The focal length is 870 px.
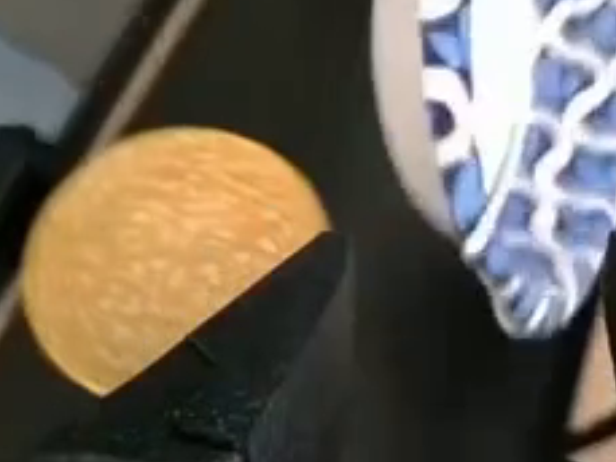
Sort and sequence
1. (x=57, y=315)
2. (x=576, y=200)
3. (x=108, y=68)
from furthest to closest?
(x=108, y=68)
(x=57, y=315)
(x=576, y=200)

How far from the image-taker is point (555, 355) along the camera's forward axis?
415mm

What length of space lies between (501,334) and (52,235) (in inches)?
8.18

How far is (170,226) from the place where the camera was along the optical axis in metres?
0.419

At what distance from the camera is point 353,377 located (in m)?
0.413

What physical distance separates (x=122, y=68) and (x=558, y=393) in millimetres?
275

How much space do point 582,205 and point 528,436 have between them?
143 mm

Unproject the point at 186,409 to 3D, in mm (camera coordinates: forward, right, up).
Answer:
(68, -9, -13)

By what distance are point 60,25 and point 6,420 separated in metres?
1.049

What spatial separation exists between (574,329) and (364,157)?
0.452ft

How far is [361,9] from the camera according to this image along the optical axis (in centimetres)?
49.4

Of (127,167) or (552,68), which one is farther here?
(127,167)

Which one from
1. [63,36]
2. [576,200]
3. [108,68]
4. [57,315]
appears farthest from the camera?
[63,36]

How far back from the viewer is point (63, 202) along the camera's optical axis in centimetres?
38.0

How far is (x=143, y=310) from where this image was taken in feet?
1.289

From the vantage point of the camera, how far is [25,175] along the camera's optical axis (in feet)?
1.289

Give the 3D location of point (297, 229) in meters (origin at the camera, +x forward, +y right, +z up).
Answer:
(0.397, -0.004, 0.001)

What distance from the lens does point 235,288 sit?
1.367ft

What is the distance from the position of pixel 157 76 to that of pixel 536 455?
269mm

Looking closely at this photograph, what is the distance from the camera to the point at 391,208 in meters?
0.451

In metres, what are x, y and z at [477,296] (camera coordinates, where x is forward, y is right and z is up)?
(0.432, 0.084, -0.032)

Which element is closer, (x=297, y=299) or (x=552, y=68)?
(x=297, y=299)
